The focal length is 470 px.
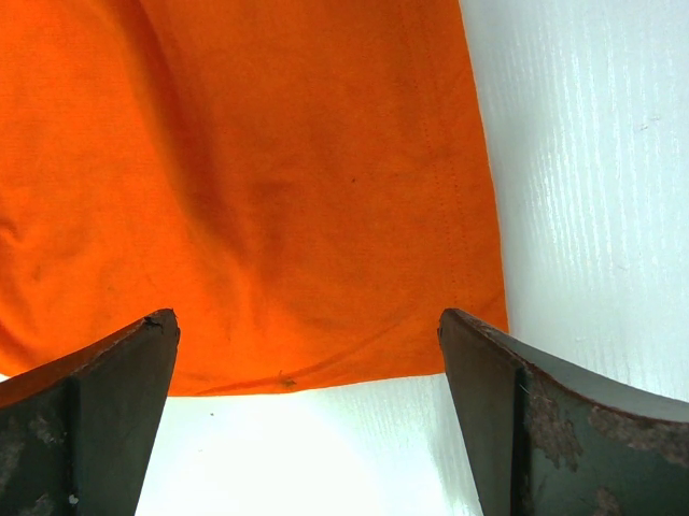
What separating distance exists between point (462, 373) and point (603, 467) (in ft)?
0.201

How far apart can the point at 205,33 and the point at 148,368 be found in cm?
13.6

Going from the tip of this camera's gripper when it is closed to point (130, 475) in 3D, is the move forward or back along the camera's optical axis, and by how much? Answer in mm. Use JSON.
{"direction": "back", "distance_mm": 41}

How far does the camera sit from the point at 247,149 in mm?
198

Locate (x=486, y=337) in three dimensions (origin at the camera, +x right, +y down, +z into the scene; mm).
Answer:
(34, 19, 116)

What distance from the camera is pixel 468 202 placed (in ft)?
0.657

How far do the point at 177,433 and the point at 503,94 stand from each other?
239 mm

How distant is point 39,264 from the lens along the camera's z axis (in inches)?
8.81

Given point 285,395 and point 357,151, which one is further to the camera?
point 285,395

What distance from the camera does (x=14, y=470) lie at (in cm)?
6.5

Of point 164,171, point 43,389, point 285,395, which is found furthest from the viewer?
point 285,395

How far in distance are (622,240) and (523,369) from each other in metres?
0.136

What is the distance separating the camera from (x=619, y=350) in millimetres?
219

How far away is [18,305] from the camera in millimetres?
232

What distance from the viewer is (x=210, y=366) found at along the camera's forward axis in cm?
23.8

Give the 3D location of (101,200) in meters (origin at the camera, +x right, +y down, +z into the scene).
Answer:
(-0.115, -0.027, 0.211)

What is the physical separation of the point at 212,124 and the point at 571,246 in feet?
0.530

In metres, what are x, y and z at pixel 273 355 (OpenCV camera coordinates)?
(-0.036, 0.049, 0.233)

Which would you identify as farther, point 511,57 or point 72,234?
point 72,234

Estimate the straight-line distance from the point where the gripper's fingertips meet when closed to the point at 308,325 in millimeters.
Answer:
78

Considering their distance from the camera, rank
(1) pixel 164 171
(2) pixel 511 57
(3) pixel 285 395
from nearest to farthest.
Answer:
(2) pixel 511 57
(1) pixel 164 171
(3) pixel 285 395

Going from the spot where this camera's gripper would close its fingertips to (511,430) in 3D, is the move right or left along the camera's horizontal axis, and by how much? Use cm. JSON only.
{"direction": "right", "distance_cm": 4.7}

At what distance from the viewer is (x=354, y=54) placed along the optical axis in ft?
0.599

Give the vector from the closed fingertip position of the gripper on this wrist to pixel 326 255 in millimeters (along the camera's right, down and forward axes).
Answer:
(3, -20, 63)

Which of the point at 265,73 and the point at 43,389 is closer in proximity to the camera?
the point at 43,389

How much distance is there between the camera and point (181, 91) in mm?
191

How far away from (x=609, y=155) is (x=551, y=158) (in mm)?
22
